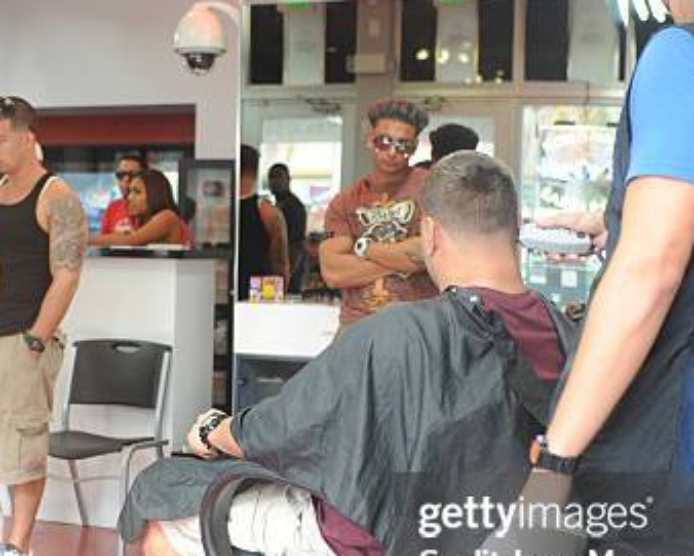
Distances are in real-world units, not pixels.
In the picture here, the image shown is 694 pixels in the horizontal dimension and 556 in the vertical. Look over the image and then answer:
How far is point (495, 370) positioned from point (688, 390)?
2.22ft

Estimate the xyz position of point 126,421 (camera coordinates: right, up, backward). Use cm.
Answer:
(-89, -58, -468)

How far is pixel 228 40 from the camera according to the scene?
25.3 ft

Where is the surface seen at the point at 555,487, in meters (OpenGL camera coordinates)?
(0.26, -0.26, -1.47)

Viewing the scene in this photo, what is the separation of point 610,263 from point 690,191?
0.40ft

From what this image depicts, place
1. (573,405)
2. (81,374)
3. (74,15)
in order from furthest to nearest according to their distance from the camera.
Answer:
1. (74,15)
2. (81,374)
3. (573,405)

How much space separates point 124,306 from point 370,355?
2757 mm

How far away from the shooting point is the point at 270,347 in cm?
485

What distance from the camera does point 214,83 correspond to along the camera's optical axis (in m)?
8.93

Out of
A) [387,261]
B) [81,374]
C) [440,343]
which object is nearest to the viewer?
[440,343]

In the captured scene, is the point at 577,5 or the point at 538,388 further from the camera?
the point at 577,5

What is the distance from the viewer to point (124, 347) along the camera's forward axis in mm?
4619

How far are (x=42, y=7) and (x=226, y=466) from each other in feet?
25.9

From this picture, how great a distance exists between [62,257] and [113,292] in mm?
978

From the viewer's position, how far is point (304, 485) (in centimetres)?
215

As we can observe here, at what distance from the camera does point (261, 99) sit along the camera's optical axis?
5.14 meters

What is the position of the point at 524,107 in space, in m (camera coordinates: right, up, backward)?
(0.74, 0.71, -5.07)

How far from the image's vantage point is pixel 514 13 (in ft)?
16.1

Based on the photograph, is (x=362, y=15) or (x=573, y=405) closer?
(x=573, y=405)

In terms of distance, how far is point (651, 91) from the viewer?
1485 millimetres

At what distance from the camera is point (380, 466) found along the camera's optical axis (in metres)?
2.12

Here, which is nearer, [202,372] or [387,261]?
[387,261]

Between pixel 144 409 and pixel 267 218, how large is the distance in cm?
97
